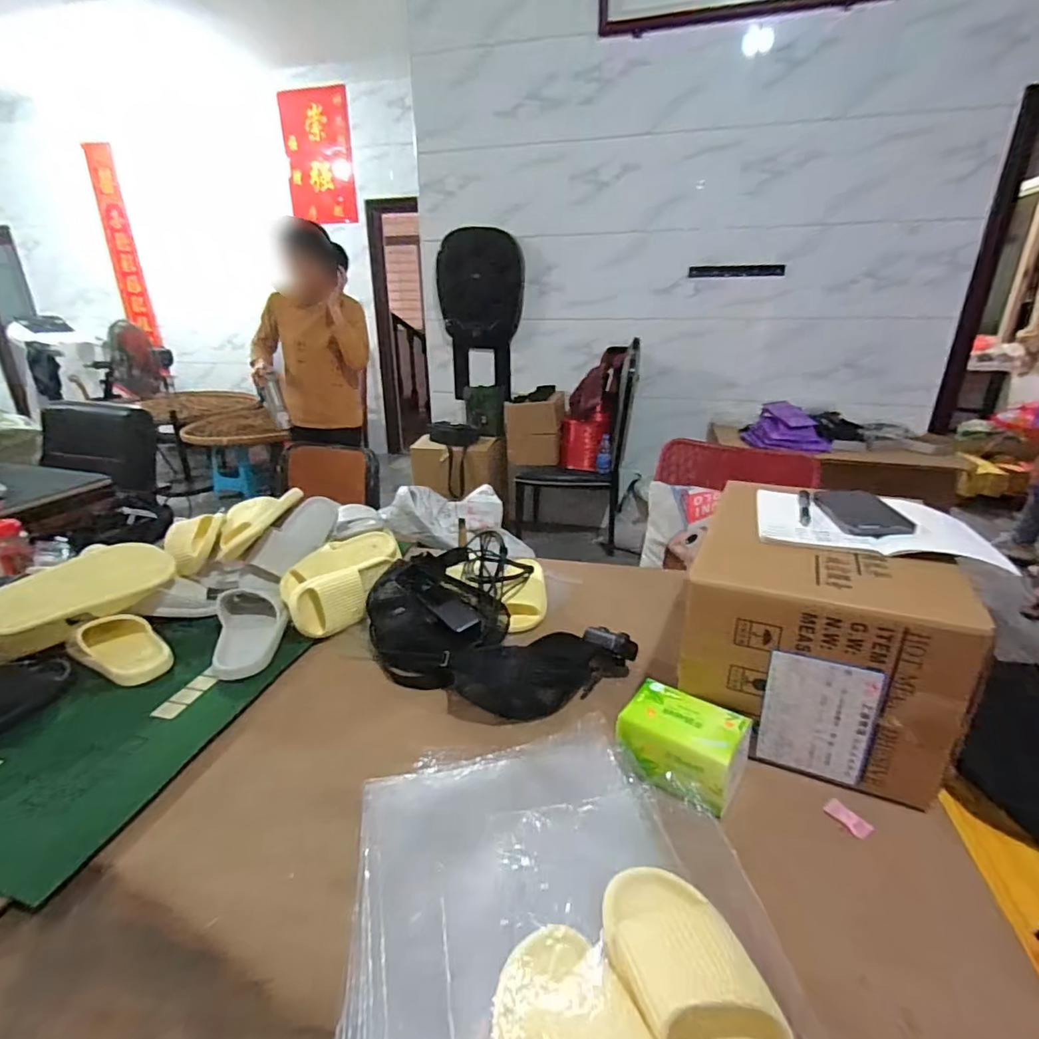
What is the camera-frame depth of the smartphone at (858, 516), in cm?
73.5
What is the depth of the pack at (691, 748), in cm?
62.7
